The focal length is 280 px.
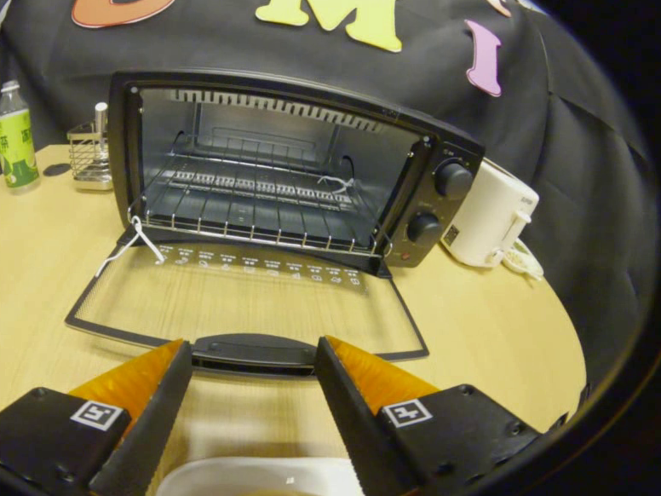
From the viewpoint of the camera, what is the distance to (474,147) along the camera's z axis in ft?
0.734

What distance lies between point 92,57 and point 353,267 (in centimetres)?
68.3

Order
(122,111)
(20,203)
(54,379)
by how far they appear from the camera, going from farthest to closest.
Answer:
(20,203) → (122,111) → (54,379)

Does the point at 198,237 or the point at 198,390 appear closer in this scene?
the point at 198,390

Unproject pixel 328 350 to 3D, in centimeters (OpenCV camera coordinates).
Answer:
(0.2, 5.9, 13.4)

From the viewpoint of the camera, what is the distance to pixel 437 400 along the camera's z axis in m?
0.079

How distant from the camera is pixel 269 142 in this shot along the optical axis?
39.3 cm

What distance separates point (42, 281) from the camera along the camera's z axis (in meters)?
0.151

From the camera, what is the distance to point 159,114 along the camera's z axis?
19.9cm

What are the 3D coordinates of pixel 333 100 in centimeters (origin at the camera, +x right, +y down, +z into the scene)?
(0.9, -12.0, 17.5)

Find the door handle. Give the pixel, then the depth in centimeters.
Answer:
(253,352), 14.7 centimeters

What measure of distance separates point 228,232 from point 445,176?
0.211 metres

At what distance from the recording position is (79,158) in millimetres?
243

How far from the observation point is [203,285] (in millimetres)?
225

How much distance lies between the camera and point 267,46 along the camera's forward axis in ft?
1.347

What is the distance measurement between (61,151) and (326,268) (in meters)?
0.609

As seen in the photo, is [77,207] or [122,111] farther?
[77,207]

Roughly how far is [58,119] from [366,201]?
2.235 ft
